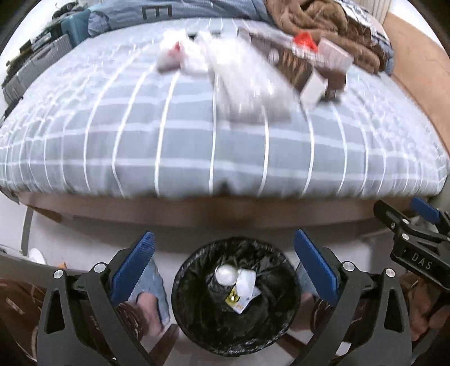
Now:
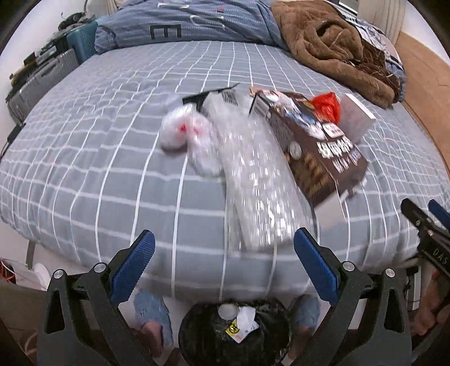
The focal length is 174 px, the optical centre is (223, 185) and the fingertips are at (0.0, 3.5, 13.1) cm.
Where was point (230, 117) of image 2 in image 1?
[219, 43]
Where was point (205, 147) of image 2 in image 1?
[197, 57]
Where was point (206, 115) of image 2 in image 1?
[197, 44]
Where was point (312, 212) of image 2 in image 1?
[297, 96]
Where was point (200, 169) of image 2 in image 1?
[192, 71]
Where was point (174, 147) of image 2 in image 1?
[168, 65]
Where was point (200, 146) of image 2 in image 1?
[191, 56]
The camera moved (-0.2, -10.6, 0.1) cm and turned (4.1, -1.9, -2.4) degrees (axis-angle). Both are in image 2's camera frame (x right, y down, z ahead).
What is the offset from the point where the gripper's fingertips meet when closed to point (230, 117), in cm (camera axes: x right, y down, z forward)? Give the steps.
Match in image 1: (219, 43)
Lens distortion: too large to triangulate
Estimated depth ≈ 21.3 cm
Right of the camera ≈ 1.0 cm
Down from the camera ≈ -8.7 cm
Offset = (right, down, depth) − fingertips = (1.0, -8.7, 21.3) − (0.0, 3.5, 13.1) = (1.0, -12.2, 8.2) cm
If I closed now, would that point be between the fingertips? no
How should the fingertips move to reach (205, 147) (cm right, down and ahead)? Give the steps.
Match in image 1: (197, 57)
Lens distortion: too large to triangulate
Estimated depth ≈ 17.9 cm
Right of the camera = (x − centre x) × depth / focal length = (205 − 223) × 17.9 / 174 = -1.9 cm
Down from the camera = (y − centre y) × depth / focal length = (147 − 185) × 17.9 / 174 = -3.9 cm
Offset = (right, down, depth) − fingertips = (-1.9, -3.9, 17.9) − (0.0, 3.5, 13.1) = (-1.9, -7.4, 4.8) cm
If I closed now, would that point be between the fingertips? no
